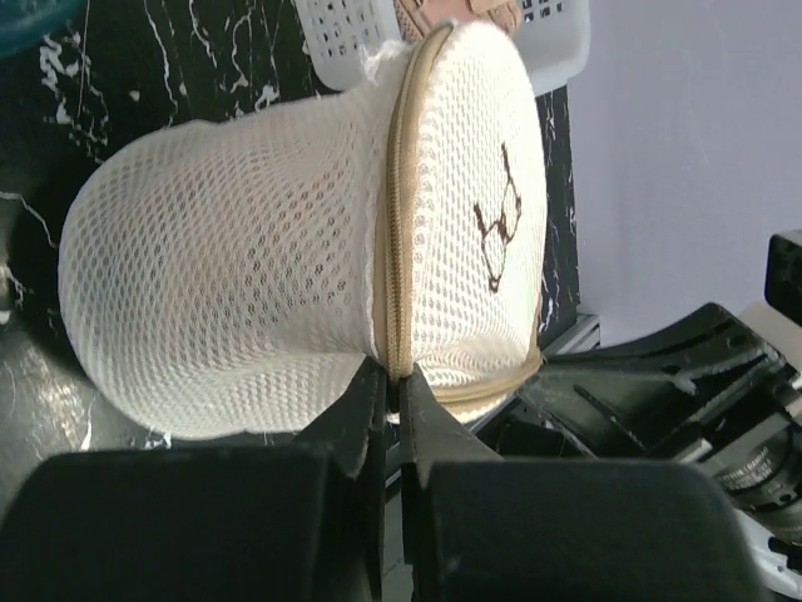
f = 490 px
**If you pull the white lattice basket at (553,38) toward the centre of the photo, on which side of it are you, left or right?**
Left

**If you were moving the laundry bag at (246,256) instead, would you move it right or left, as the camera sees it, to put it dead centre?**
Right

